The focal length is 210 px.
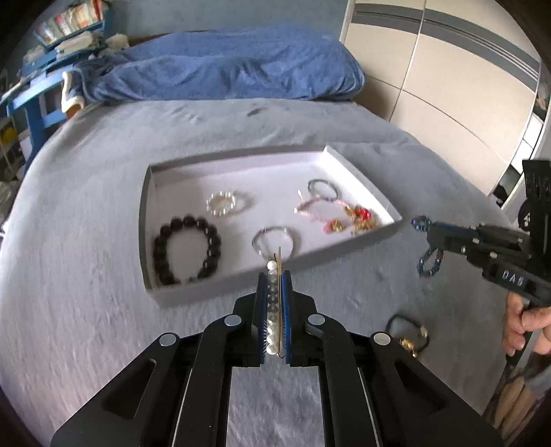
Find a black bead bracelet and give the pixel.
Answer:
(185,249)

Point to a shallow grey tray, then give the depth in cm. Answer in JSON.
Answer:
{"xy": [240, 279], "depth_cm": 16.5}

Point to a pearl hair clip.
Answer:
[271,309]

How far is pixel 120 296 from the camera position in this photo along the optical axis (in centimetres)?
15.4

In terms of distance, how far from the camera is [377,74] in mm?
1170

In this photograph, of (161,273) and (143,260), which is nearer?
(143,260)

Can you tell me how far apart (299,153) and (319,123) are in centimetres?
29.5

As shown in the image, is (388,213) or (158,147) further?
(158,147)

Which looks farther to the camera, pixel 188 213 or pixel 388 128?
pixel 388 128

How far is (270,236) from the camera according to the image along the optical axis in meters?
0.234

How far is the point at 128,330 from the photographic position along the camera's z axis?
13.6 centimetres

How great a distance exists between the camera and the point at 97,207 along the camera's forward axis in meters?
0.220

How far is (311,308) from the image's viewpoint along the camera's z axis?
0.277 ft

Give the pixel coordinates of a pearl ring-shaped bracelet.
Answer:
(223, 203)

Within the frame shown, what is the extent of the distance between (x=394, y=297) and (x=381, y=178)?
0.856ft

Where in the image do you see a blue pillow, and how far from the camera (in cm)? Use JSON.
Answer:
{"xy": [223, 69], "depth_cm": 65.5}

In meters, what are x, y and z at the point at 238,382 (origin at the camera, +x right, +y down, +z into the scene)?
(-0.029, 0.119, 0.129)

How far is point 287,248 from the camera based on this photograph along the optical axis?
0.226 metres

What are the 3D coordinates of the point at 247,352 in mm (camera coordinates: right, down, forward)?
(-9, 42, 63)

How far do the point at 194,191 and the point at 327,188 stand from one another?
19.2 centimetres

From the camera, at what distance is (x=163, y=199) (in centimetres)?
24.7

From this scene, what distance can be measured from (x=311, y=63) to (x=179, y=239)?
939 millimetres
